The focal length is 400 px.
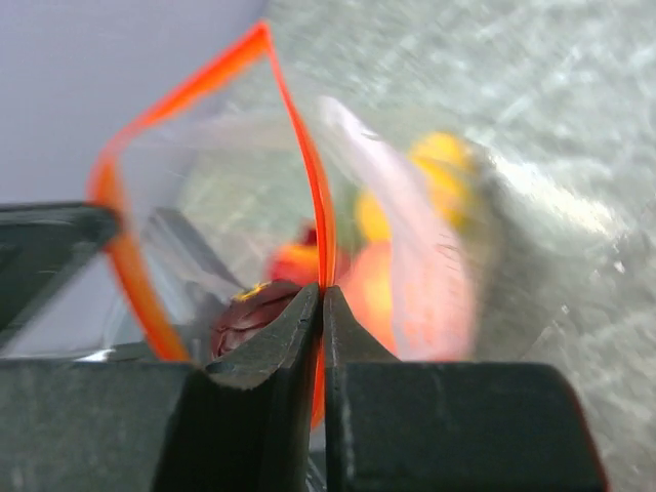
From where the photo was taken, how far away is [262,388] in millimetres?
64

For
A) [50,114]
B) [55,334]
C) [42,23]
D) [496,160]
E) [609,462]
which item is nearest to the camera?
[609,462]

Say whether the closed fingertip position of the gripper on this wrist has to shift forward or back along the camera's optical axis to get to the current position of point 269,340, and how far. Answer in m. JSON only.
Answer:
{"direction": "back", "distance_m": 0.057}

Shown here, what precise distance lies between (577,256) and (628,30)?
0.562ft

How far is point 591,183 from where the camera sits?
0.980 ft

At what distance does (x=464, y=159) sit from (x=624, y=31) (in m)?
0.144

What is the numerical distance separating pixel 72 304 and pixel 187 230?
0.239m

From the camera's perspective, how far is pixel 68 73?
462 millimetres

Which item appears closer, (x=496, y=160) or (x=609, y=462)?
(x=609, y=462)

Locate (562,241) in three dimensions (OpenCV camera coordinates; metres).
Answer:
(0.174, -0.002, 0.307)

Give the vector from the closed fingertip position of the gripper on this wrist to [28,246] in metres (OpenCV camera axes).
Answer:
(-0.110, -0.017, -0.001)

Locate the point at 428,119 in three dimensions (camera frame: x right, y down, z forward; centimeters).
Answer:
(8.9, -11.9, 38.4)

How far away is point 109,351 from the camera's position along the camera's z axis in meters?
0.387

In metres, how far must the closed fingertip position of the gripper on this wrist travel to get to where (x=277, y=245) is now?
0.343

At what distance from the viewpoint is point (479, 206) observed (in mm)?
347

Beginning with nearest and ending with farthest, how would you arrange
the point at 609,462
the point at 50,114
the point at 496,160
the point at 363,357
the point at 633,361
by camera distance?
the point at 609,462 < the point at 363,357 < the point at 633,361 < the point at 496,160 < the point at 50,114

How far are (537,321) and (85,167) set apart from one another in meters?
0.561

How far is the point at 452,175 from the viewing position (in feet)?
1.114

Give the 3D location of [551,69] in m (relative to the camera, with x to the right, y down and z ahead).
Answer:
(0.175, -0.142, 0.323)

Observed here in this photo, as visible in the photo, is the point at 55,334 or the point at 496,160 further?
the point at 55,334

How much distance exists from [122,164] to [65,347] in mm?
346

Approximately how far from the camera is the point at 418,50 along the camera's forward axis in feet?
1.303

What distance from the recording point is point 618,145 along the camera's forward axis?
291mm

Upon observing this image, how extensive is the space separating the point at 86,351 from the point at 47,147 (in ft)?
1.259

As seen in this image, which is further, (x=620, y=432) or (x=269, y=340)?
(x=269, y=340)

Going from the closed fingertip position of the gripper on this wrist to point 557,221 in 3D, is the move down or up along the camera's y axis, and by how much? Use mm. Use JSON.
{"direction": "up", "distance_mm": 36}

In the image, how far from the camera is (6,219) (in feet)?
0.477
